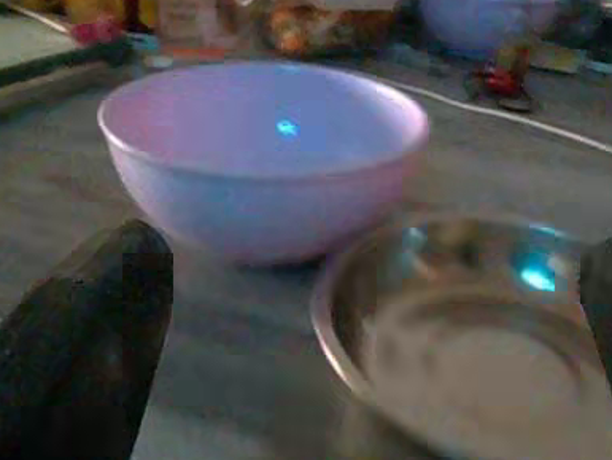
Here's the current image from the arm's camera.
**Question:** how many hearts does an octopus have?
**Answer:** An octopus has three hearts.

**Question:** Which is the more distant of the metal plate located at (x=487, y=346) and the lilac bowl located at (x=263, y=156)?
**Answer:** The lilac bowl.

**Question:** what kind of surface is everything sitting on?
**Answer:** It's a flat greyish surface, like a table or countertop.

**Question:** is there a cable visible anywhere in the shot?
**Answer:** Yes, a thin white cable runs across the surface at the upper right.

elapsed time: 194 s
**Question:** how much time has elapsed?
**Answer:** 194 seconds have elapsed.

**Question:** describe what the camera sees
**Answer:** A pale purple bowl and a shiny metal bowl sit on a grey surface between dark gripper fingers, with blurry clutter in the background.

